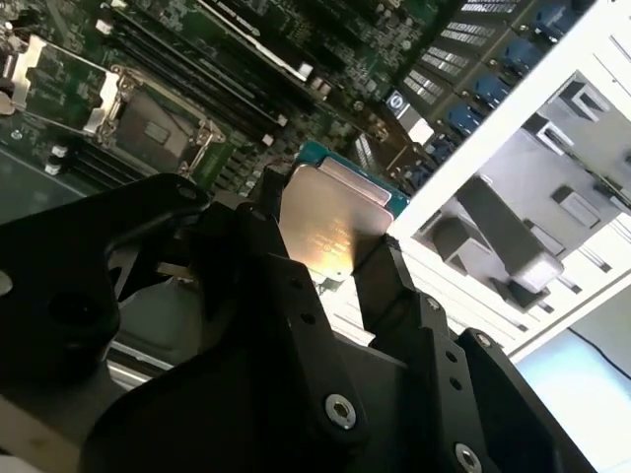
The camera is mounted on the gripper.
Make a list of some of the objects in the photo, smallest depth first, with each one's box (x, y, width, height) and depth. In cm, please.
white metal server chassis: [322, 0, 309, 362]; 17.0 cm
black memory slot: [118, 10, 163, 109]; 30.6 cm
black memory slot: [111, 34, 158, 107]; 30.7 cm
green computer motherboard: [0, 0, 451, 194]; 32.4 cm

